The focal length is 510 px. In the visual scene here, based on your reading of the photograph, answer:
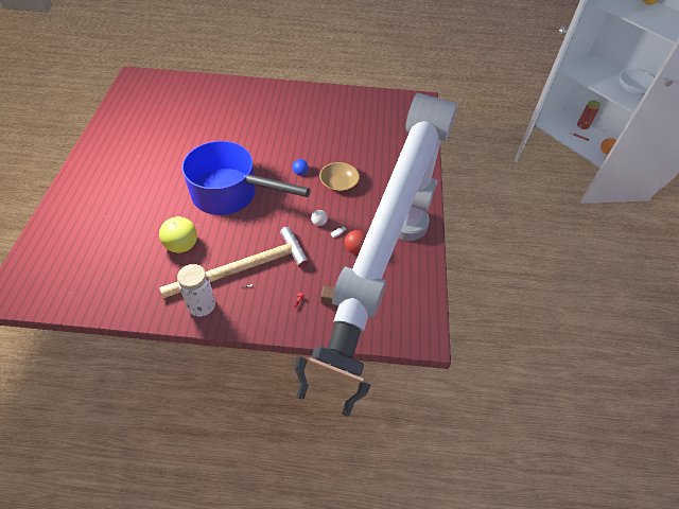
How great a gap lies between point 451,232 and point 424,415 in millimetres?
779

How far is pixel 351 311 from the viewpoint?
0.918 metres

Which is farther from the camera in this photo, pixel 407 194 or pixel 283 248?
pixel 283 248

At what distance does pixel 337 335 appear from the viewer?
90.7cm

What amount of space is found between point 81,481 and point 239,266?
2.844ft

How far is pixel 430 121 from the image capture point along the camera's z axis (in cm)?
97.2

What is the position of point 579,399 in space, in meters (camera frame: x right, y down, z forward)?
(0.786, 0.474, 1.658)

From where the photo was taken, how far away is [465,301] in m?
1.870

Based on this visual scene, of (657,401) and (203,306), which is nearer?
(203,306)

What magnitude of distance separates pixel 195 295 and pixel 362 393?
386 mm

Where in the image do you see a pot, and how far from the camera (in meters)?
[225, 172], 1.350 meters

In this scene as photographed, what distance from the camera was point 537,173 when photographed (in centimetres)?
230.1

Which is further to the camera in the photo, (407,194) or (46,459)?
(46,459)

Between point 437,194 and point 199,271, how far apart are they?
654 mm

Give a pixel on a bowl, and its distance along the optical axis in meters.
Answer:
[338,176], 1.355 meters

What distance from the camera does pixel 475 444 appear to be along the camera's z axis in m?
1.556

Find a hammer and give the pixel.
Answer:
(251, 261)

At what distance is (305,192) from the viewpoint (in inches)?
45.40

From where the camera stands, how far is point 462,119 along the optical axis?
99.13 inches

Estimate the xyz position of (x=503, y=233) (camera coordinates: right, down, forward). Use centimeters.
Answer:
(67.2, -8.5, 207.6)

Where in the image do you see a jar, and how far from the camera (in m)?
(196, 290), 1.009 m
